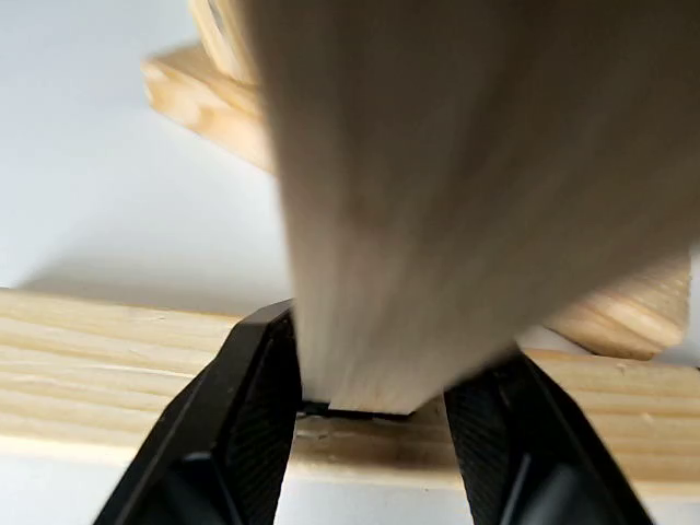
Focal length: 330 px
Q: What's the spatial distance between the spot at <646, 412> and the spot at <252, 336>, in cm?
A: Somewhere around 11.9 cm.
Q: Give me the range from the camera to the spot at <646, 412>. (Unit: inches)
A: The spot at <646, 412> sits about 4.0 in away.
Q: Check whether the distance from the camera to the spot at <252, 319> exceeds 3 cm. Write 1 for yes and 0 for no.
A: 1
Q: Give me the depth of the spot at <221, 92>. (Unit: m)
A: 0.146 m.
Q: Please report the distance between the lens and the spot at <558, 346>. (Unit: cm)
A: Roughly 12.7 cm from the viewpoint.
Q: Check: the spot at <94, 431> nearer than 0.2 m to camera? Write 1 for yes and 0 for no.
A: 1
